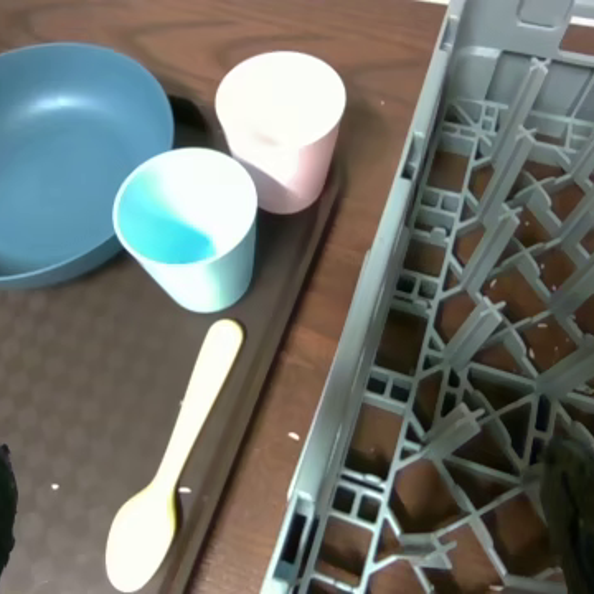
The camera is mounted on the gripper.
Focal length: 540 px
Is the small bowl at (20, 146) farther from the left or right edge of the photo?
Right.

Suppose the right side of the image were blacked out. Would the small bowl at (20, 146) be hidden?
No.

